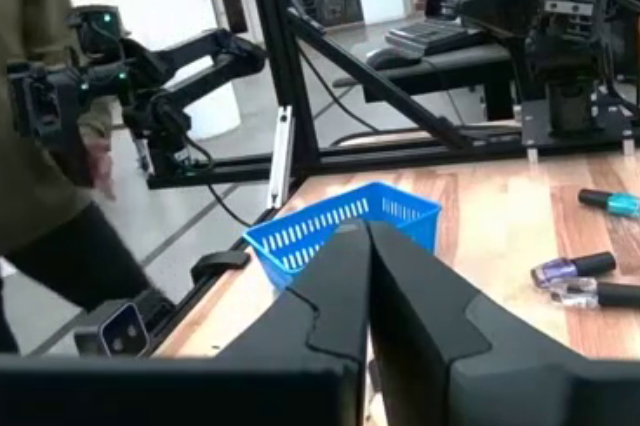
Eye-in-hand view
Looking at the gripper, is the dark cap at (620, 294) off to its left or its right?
right

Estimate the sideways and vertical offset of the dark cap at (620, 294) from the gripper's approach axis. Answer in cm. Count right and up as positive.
(20.7, -18.1)

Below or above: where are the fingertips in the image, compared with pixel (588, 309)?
above

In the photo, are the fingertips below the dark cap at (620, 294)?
no

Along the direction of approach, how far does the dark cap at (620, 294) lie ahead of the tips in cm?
23.9

